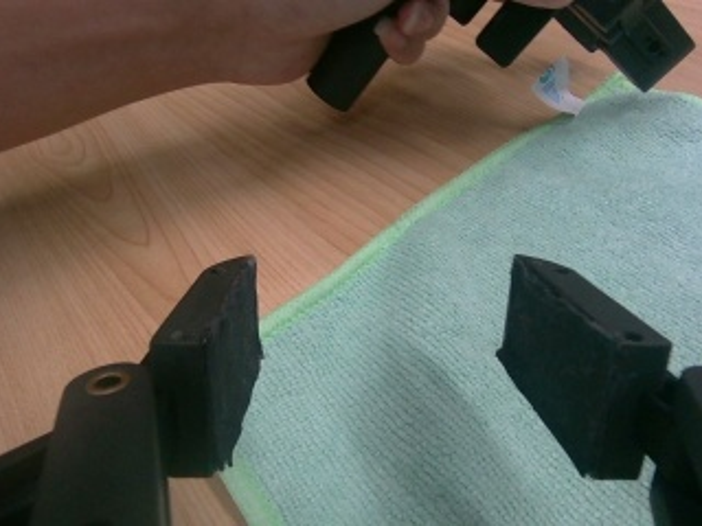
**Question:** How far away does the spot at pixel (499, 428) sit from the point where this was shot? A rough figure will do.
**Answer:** About 13 centimetres

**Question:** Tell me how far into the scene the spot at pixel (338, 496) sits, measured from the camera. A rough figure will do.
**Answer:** About 12 centimetres

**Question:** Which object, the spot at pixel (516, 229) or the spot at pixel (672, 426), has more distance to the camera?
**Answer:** The spot at pixel (516, 229)

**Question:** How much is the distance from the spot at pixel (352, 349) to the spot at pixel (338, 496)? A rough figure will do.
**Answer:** About 4 centimetres

